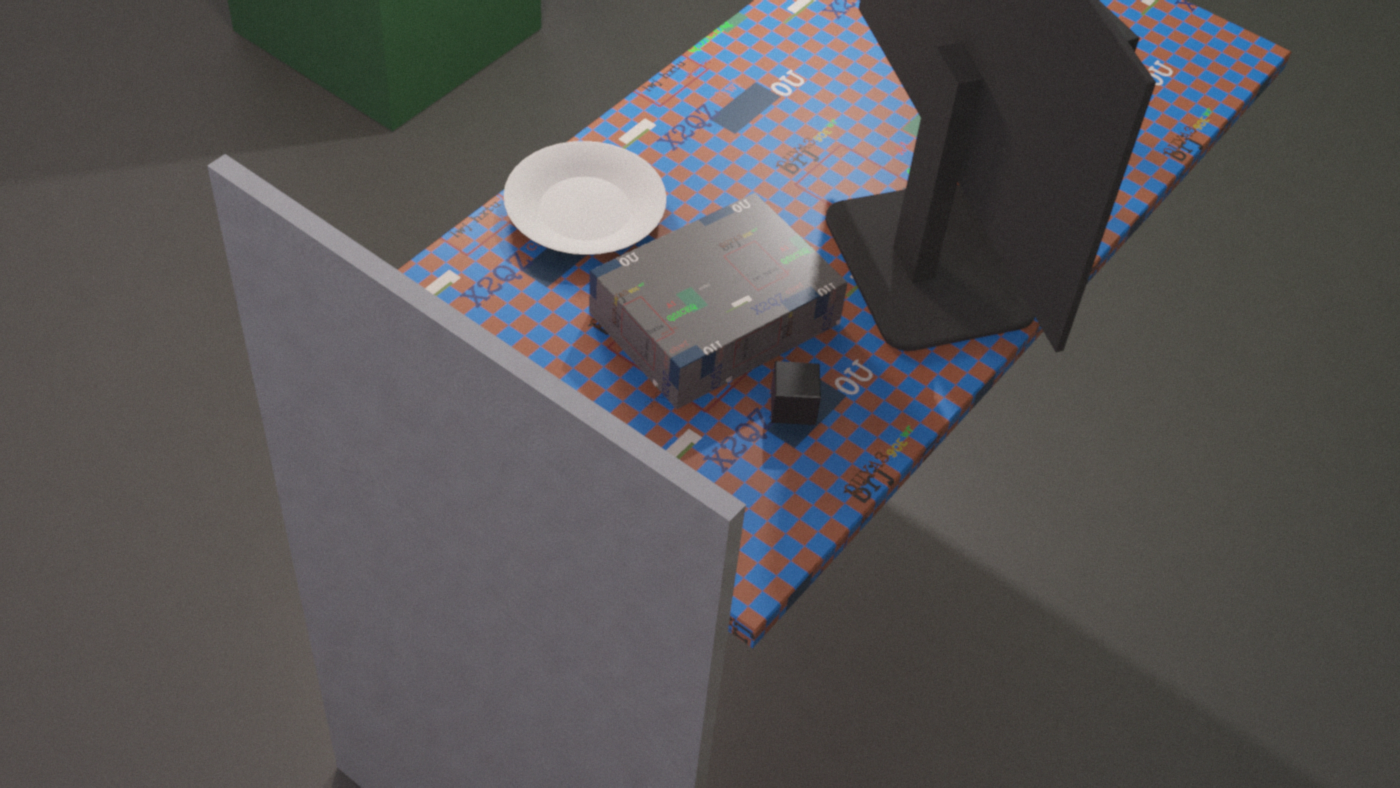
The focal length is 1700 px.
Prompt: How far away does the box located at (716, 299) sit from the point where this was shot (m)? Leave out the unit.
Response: 1.68

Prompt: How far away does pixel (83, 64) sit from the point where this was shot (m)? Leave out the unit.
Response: 3.19

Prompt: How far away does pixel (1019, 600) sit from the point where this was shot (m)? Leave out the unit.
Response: 2.55

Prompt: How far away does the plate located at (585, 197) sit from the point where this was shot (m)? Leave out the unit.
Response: 1.85

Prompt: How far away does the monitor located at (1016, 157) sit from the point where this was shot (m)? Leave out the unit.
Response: 1.55

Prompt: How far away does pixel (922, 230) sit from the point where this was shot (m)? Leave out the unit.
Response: 1.73

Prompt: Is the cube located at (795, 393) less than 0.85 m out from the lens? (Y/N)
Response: N

